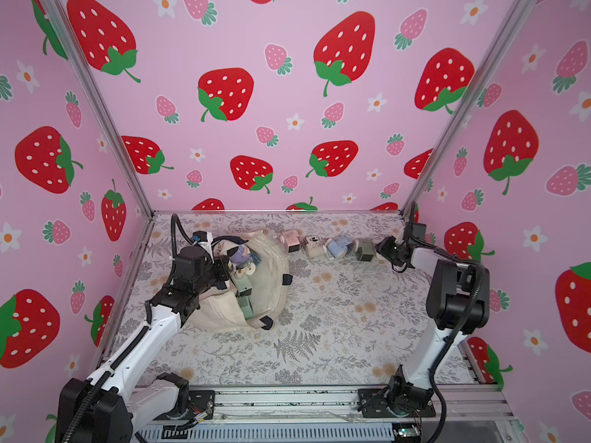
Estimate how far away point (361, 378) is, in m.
0.80
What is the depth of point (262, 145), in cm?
102.1
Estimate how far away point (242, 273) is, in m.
0.94
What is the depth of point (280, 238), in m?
1.09
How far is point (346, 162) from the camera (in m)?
1.07
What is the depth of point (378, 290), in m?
0.99
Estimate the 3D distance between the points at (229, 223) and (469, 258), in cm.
89.5
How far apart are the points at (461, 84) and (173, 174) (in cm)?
105.4
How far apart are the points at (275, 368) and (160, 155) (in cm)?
87.1
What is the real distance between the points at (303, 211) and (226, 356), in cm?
72.3
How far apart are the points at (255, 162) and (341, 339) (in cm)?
72.6
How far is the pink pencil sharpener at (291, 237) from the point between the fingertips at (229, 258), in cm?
34.0
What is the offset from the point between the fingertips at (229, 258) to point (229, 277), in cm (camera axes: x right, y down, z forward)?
1.3, 4.5, -9.6
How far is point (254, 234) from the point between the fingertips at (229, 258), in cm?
11.7
